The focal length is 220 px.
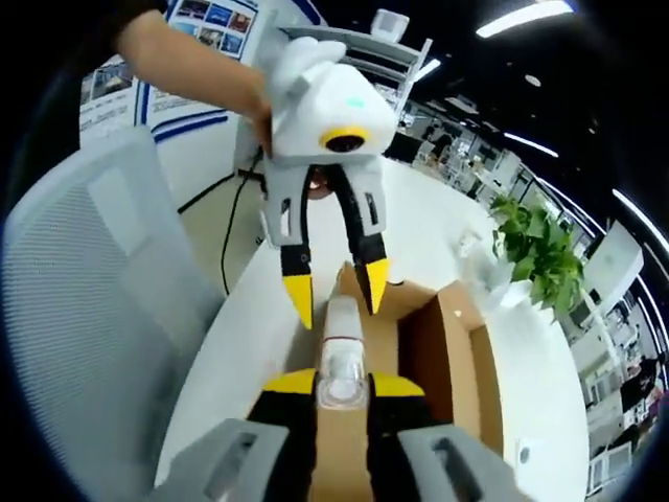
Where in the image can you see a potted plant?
(538, 246)

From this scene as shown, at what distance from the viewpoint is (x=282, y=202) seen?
0.149 metres

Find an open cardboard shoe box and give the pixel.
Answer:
[465, 350]

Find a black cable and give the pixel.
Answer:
(225, 246)

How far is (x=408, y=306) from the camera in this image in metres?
0.343

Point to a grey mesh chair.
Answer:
(89, 302)

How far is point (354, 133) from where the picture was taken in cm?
10.2

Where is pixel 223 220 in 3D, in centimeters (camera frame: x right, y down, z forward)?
(-98.0, -39.7, 156.7)

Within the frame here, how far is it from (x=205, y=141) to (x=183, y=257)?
1.831m

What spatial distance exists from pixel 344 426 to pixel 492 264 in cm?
78.6

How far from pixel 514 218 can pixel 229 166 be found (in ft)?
7.915

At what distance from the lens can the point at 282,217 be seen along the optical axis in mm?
150

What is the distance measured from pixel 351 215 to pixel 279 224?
0.057 meters

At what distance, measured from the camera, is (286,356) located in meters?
0.271

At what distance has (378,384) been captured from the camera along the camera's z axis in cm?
9.8

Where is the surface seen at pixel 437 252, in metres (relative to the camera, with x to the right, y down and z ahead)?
(0.272, -0.048, 0.603)

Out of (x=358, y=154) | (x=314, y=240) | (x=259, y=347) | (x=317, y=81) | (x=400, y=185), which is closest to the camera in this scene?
(x=317, y=81)

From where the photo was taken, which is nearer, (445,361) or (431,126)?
(445,361)

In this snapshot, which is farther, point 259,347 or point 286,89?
point 259,347

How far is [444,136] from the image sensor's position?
470.9 centimetres

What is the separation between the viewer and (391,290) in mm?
326
